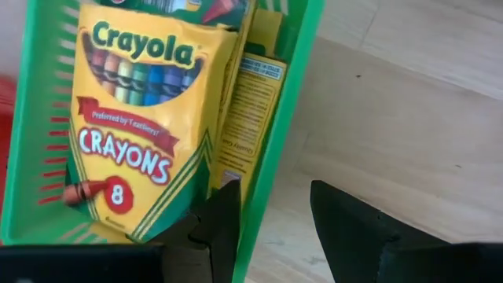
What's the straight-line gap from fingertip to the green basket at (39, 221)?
11.2 cm

